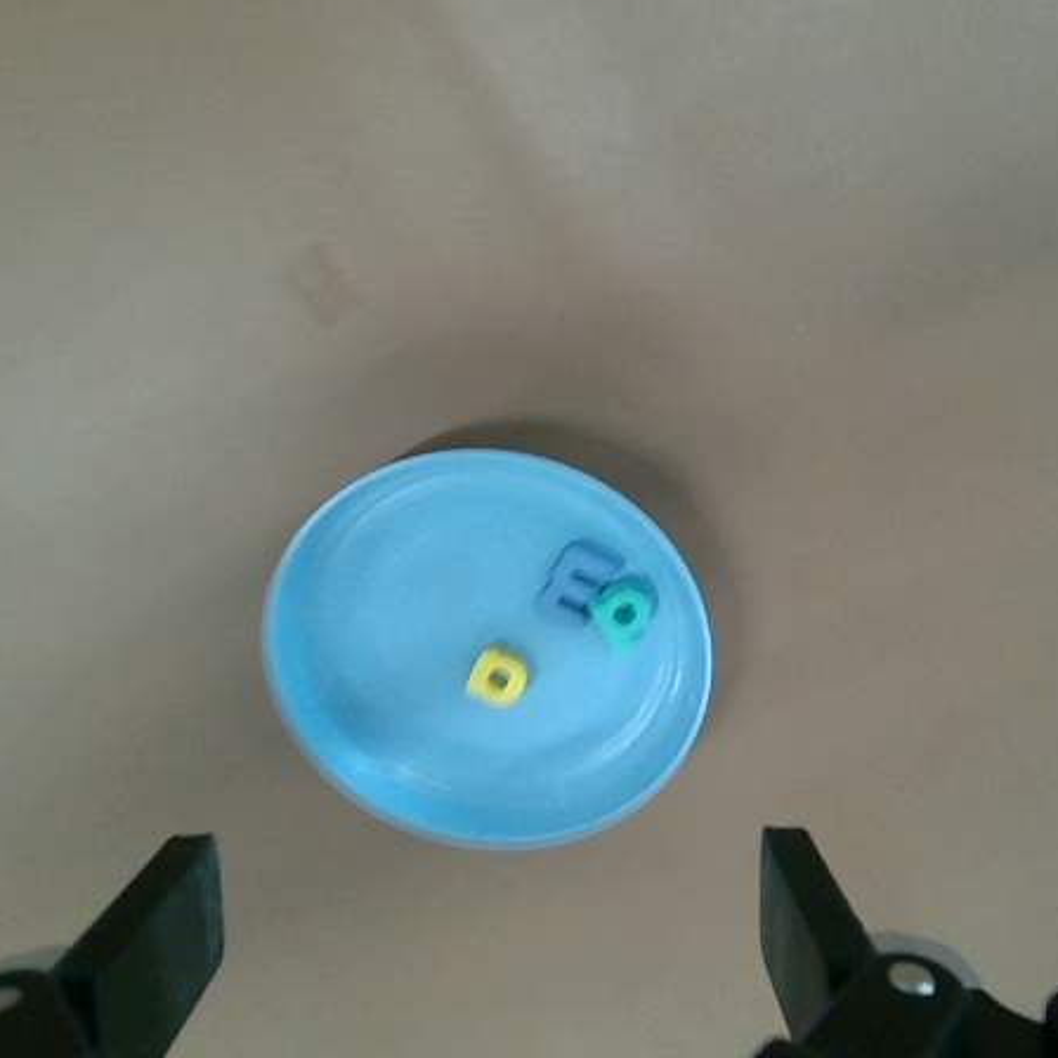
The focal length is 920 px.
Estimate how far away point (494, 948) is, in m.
0.494
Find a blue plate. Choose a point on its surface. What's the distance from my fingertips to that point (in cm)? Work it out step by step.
Where the fingertips would meet: pixel (495, 847), depth ≈ 16.4 cm
Blue plate: pixel (447, 560), depth ≈ 40.7 cm
Forward = object depth − fingertip depth = 40.7 − 16.4 = 24.3 cm
Right of the fingertips ≈ -3.6 cm
Down from the fingertips ≈ -3.6 cm
Straight-line distance = √(forward² + right² + down²) = √(24.3² + (-3.6)² + (-3.6)²) = 24.8 cm
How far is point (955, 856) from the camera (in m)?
0.447
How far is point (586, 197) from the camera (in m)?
0.351
